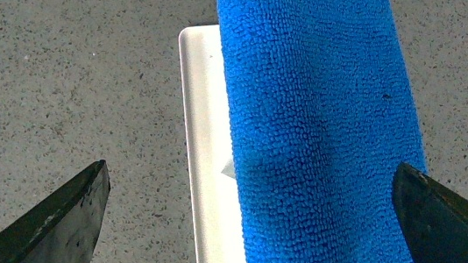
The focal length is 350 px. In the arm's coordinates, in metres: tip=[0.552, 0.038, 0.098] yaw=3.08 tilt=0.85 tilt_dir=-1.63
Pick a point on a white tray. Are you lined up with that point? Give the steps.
White tray: pixel (216, 213)
Where the gripper would land if it went straight down: (239, 183)
Offset right in the picture ≈ -0.005 m
Offset up in the picture ≈ -0.007 m
Picture right, in the arm's axes = (cos(yaw), sin(yaw)) = (cos(3.08), sin(3.08)) = (-0.998, 0.062)
Picture up, in the arm's axes = (-sin(yaw), cos(yaw)) = (-0.062, -0.998)
Move = offset right · picture right + offset up · picture up = -0.005 · (-0.998, 0.062) + (-0.007) · (-0.062, -0.998) = (0.005, 0.007) m
New position = tip + move = (0.552, 0.038) + (0.005, 0.007) = (0.557, 0.045) m
Distance to move = √(0.005² + 0.007²) = 0.009 m
Lined up (within 0.02 m)? 0.009 < 0.02, so yes
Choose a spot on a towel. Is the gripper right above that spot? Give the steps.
Towel: pixel (323, 118)
Where the gripper would land if it went straight down: (239, 183)
Offset right in the picture ≈ 0.031 m
Offset up in the picture ≈ 0.024 m
Picture right, in the arm's axes = (cos(yaw), sin(yaw)) = (cos(3.08), sin(3.08)) = (-0.998, 0.062)
Picture up, in the arm's axes = (-sin(yaw), cos(yaw)) = (-0.062, -0.998)
Move = offset right · picture right + offset up · picture up = 0.031 · (-0.998, 0.062) + 0.024 · (-0.062, -0.998) = (-0.032, -0.022) m
New position = tip + move = (0.552, 0.038) + (-0.032, -0.022) = (0.520, 0.016) m
Distance to move = √((-0.032)² + (-0.022)²) = 0.039 m
Lined up (within 0.02 m)? 0.039 ≥ 0.02, so no
